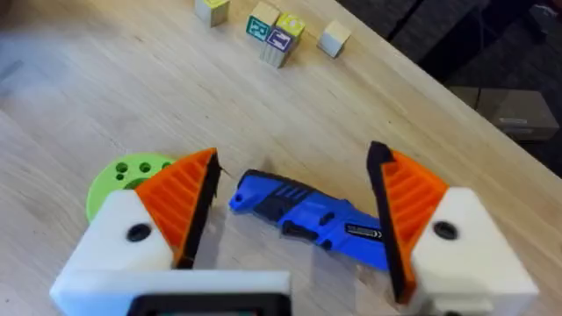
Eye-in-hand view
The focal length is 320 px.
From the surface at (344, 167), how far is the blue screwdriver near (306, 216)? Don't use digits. ten centimetres
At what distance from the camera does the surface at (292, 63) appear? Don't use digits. forty-one centimetres
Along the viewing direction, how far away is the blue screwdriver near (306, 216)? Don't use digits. twenty-nine centimetres
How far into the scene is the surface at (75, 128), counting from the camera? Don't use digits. thirty centimetres
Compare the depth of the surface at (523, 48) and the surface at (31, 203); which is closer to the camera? the surface at (31, 203)
